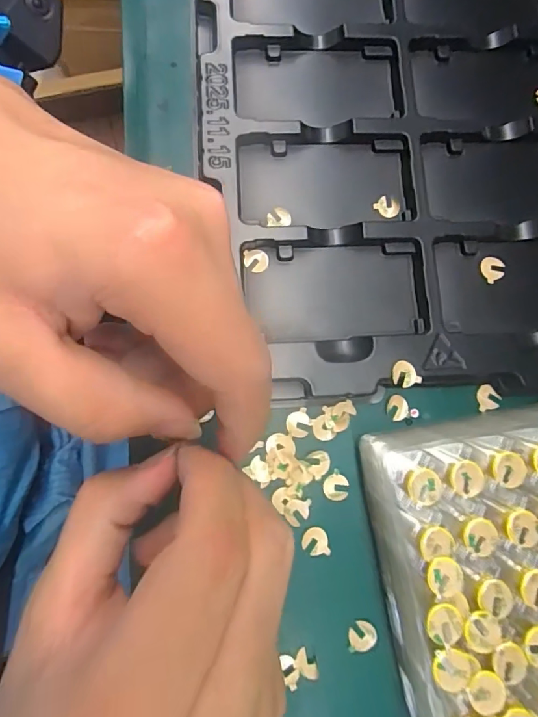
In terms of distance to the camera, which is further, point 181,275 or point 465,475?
point 465,475

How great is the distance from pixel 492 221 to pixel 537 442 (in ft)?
0.548

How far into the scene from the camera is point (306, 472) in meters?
0.326

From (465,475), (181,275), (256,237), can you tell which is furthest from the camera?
(256,237)

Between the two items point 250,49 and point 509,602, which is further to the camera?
point 250,49

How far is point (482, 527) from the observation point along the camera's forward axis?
0.896ft

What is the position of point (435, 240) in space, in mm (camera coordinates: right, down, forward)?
(124, -92, 325)

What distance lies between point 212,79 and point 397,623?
1.281 ft

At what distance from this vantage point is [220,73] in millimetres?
307

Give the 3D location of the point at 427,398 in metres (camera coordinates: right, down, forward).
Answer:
(0.116, 0.024, 0.337)

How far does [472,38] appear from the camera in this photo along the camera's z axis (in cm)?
33.8

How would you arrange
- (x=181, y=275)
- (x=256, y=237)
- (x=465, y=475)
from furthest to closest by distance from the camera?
(x=256, y=237) → (x=465, y=475) → (x=181, y=275)

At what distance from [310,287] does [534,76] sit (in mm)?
263

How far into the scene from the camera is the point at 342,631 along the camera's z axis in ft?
1.078

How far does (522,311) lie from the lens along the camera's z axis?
1.103 feet

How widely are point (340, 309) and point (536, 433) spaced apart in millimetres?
143

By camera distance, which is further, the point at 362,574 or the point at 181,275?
the point at 362,574

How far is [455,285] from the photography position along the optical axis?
0.330 metres

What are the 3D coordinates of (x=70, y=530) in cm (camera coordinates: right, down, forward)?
(-6.6, 5.4, 15.9)

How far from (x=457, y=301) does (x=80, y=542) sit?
0.284 metres

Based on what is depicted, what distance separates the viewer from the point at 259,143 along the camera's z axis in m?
0.318

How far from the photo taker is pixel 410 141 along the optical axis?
323 millimetres

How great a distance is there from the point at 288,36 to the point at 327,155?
0.103m
